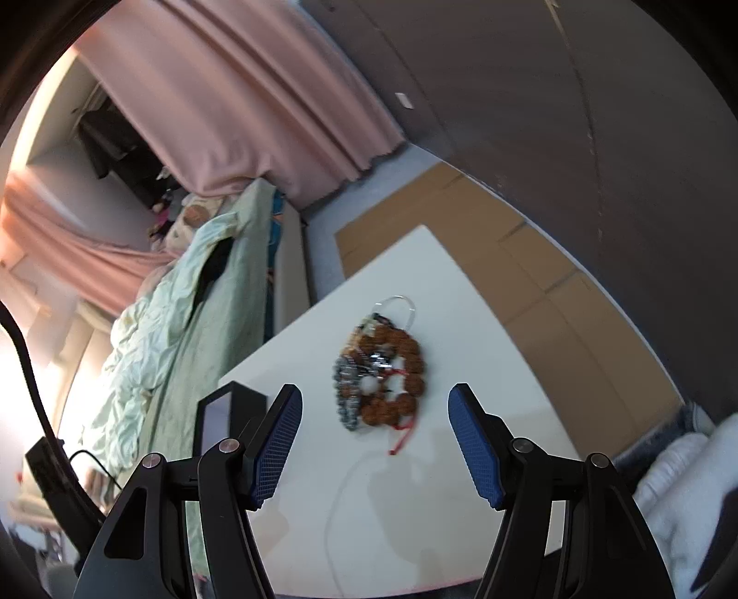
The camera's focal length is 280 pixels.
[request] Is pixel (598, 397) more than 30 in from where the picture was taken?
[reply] no
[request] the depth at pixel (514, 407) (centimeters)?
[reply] About 18.3 cm from the camera.
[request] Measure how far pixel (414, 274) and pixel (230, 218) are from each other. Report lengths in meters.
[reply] About 0.810 m.
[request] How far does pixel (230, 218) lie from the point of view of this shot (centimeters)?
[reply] The camera is 84.8 cm from pixel (230, 218).
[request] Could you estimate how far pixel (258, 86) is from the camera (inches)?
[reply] Looks like 40.2 in.
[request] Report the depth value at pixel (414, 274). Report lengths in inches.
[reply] It's roughly 12.3 in from the lens.
